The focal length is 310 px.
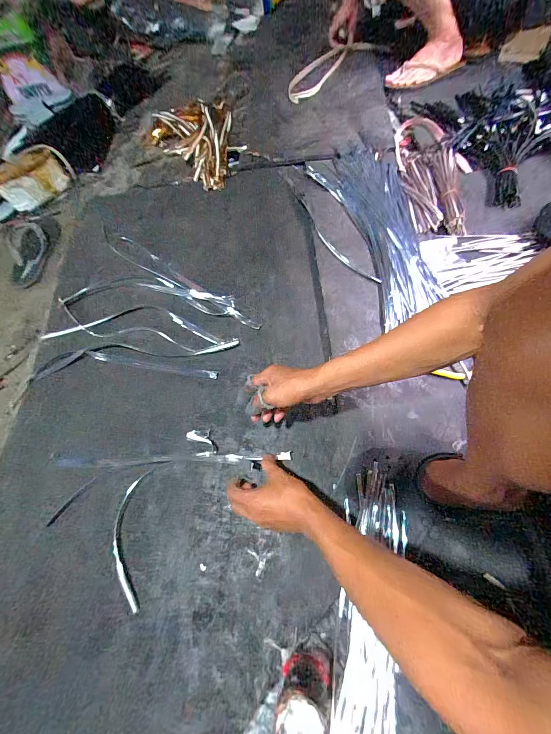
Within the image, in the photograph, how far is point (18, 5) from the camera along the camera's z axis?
3.477 feet

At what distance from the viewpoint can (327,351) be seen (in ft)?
2.17

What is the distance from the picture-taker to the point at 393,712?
0.42 meters

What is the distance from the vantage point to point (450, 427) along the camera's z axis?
585 mm

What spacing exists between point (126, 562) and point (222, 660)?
0.691ft

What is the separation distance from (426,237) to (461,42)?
0.66 meters

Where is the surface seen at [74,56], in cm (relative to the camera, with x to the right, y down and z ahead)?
(-77.9, -120.2, 120.2)

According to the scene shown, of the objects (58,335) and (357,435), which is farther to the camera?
(58,335)

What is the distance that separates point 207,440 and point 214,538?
6.49 inches

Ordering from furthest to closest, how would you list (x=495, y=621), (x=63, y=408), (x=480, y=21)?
1. (x=480, y=21)
2. (x=63, y=408)
3. (x=495, y=621)

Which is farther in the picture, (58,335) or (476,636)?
(58,335)

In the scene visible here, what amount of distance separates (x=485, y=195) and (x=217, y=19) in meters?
1.41

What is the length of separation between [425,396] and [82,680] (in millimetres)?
724

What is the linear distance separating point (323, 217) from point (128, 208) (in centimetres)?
58.1

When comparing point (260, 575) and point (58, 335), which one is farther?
point (58, 335)

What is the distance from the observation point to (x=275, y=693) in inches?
16.55

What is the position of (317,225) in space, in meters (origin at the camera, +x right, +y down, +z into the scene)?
(0.100, -0.342, 0.747)

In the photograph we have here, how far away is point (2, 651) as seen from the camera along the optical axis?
47.8 centimetres

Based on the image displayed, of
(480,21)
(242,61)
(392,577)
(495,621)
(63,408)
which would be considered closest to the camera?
(495,621)

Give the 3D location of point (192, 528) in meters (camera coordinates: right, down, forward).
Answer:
(-0.142, 0.278, 0.533)

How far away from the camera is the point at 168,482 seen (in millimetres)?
576

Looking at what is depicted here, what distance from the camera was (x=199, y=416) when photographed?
2.041ft

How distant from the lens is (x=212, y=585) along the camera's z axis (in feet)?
1.62
